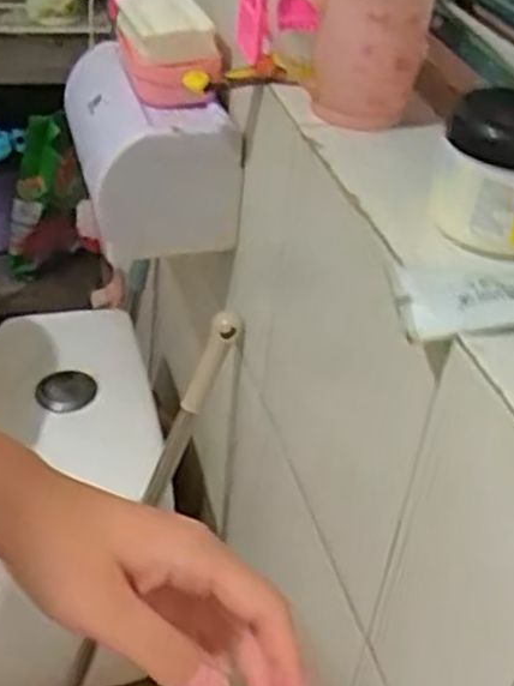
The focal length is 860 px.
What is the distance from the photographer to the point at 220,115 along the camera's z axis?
72.9cm

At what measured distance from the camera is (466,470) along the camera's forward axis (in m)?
0.485

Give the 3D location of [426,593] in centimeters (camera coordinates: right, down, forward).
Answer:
(10.6, 15.6, 53.9)

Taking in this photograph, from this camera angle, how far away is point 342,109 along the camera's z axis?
60.7 centimetres

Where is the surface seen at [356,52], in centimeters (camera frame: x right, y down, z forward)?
(6.7, -19.7, 57.2)

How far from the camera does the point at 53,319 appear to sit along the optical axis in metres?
1.048

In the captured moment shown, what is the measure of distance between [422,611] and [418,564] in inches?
1.35

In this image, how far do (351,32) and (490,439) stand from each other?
0.285 meters

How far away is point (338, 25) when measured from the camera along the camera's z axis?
575 millimetres

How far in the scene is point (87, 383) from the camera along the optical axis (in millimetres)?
957

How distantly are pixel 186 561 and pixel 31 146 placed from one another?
1.060m

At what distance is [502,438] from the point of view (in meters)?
0.461

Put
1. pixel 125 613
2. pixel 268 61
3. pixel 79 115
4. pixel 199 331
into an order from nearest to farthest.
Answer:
pixel 125 613, pixel 268 61, pixel 79 115, pixel 199 331

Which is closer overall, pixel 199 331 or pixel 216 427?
pixel 216 427

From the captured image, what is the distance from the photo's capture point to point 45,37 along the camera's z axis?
1269 mm

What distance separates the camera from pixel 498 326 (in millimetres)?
436

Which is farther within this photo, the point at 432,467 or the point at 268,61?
the point at 268,61

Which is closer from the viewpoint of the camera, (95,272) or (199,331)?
(199,331)

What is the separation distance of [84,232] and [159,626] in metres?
1.021

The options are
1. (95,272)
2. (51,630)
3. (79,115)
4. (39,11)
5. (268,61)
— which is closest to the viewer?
(268,61)

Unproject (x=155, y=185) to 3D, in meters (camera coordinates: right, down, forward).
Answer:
(-0.085, -0.133, 0.722)

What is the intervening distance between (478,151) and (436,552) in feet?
0.792

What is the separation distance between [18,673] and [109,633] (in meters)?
0.666
